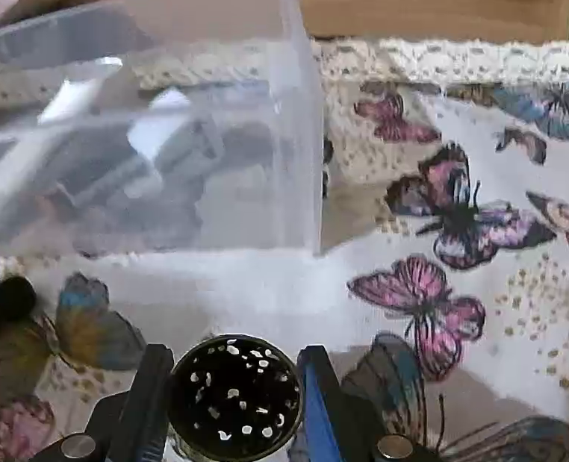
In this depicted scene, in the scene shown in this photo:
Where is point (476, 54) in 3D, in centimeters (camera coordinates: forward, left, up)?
(29.1, -13.8, 12.5)

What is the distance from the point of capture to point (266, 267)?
0.191 m

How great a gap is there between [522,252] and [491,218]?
24 mm

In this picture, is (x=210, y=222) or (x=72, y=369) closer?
(x=72, y=369)

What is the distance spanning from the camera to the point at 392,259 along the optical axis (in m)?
0.191

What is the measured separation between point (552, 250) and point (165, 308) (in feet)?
0.567

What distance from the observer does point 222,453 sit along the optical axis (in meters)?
0.103

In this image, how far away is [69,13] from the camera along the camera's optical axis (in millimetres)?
253

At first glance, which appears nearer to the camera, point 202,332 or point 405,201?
point 202,332

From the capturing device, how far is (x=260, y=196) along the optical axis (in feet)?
0.574

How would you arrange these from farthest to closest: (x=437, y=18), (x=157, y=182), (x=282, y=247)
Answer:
(x=437, y=18) → (x=282, y=247) → (x=157, y=182)

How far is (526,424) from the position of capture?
0.126m

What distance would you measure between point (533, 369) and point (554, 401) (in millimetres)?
17

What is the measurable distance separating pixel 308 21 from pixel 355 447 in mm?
356

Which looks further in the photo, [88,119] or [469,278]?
[469,278]

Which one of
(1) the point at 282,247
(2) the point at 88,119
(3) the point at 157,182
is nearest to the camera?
(2) the point at 88,119

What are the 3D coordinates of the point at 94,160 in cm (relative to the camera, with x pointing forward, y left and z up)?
(15.8, 6.9, 2.7)

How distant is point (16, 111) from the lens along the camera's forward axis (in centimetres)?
30.0

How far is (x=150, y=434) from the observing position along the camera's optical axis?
0.260 ft

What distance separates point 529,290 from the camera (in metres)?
0.173

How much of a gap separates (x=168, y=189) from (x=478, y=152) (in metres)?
0.166

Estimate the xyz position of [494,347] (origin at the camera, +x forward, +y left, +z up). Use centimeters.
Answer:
(15.7, -8.0, -4.2)
